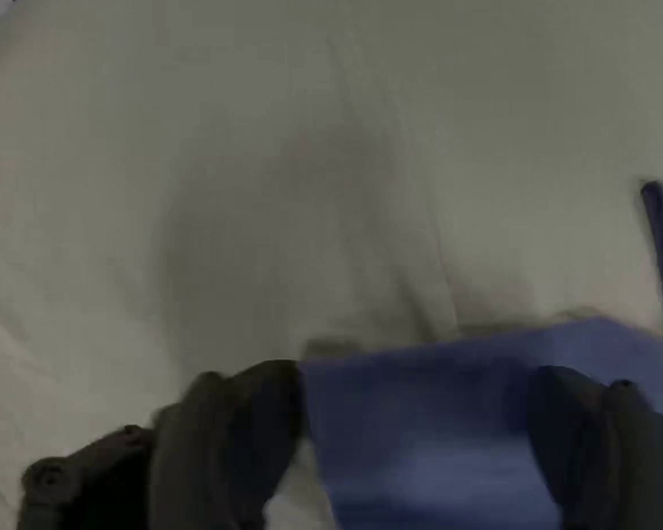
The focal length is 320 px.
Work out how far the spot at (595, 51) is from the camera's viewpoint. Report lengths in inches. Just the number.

6.0

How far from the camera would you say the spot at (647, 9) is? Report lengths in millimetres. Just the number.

199

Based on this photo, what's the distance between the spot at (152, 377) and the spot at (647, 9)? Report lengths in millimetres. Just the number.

657

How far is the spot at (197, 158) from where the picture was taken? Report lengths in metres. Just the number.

0.135

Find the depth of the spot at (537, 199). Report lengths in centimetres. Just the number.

11.9

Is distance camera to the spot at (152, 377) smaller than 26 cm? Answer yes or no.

Yes.

